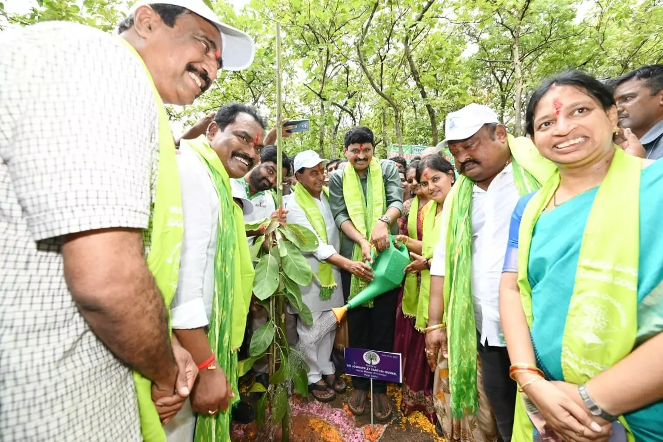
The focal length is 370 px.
pixel column 110, row 245–the green watering can seen at column 383, row 275 distance ... 1.45 m
the white baseball cap seen at column 466, row 123–the man in white cap seen at column 325, row 270 distance ... 1.17 m
the green shawl seen at column 227, row 289–the man with green scarf seen at column 363, row 232 distance ... 1.08 m
